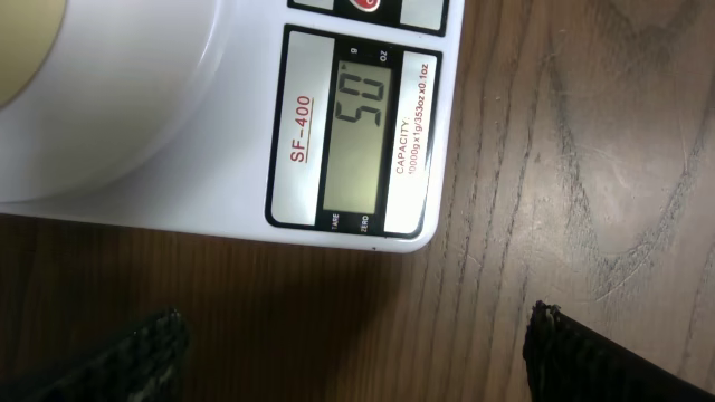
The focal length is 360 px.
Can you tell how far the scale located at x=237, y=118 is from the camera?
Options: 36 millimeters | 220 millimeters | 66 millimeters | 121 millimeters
121 millimeters
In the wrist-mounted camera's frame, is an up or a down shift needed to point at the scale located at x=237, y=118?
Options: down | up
up
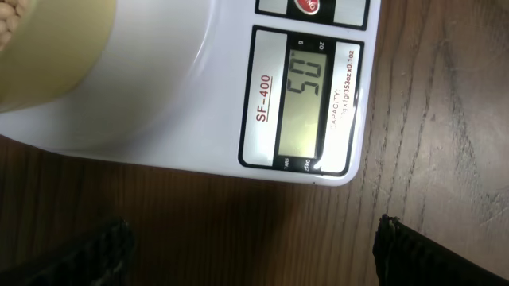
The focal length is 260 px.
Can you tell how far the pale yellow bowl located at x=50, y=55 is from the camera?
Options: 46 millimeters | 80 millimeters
80 millimeters
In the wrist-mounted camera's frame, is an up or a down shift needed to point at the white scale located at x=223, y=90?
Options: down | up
up
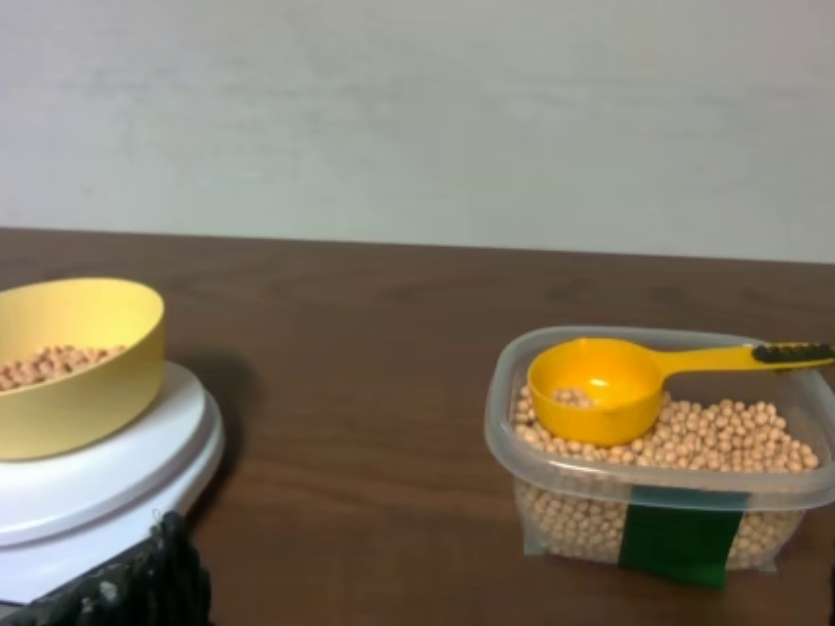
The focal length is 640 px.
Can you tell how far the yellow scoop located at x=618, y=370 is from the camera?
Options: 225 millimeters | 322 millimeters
322 millimeters
